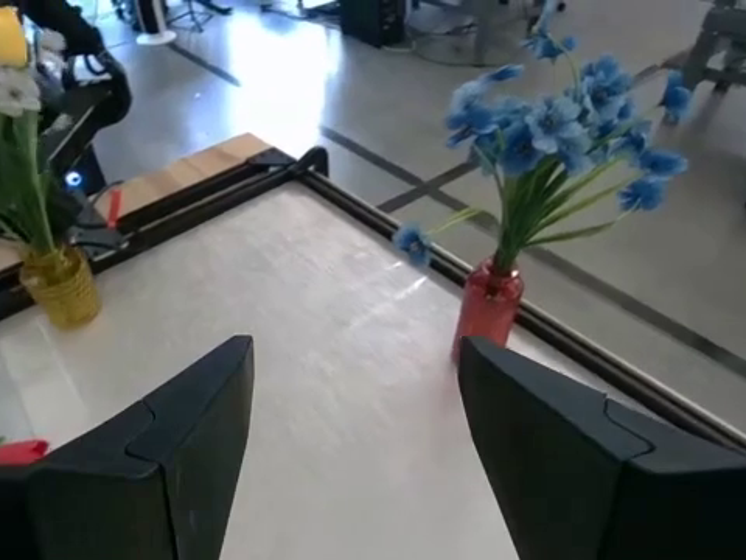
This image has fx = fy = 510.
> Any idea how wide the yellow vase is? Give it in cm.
6.5
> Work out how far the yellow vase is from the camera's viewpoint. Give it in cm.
55.7
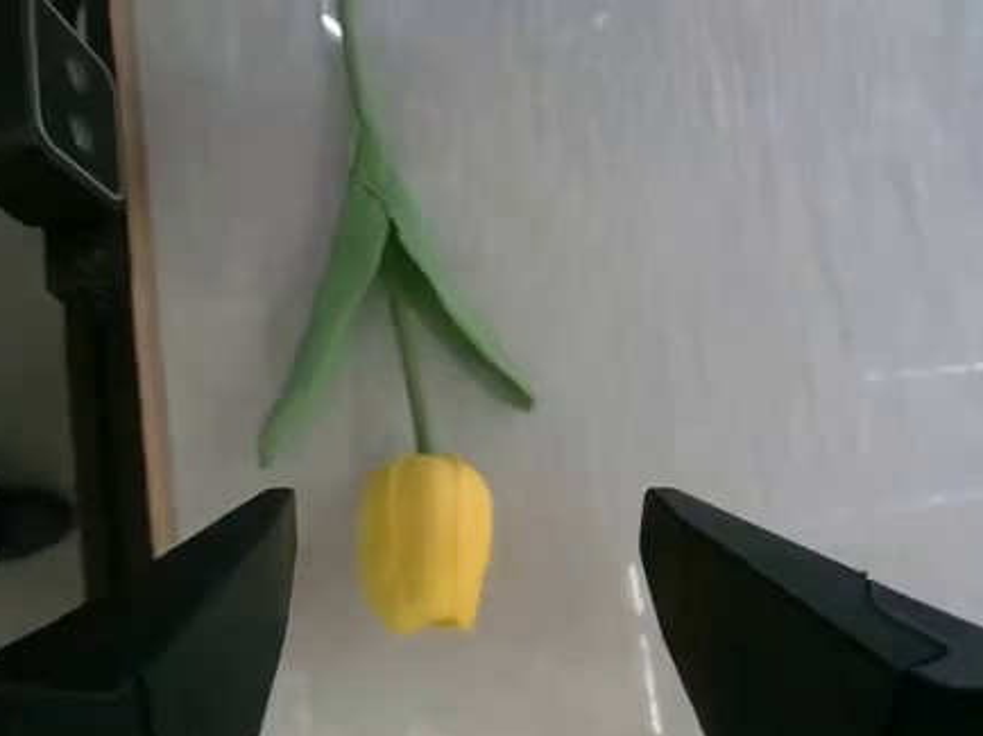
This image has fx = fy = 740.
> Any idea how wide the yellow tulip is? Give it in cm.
3.3
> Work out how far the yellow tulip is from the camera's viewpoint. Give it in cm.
17.8
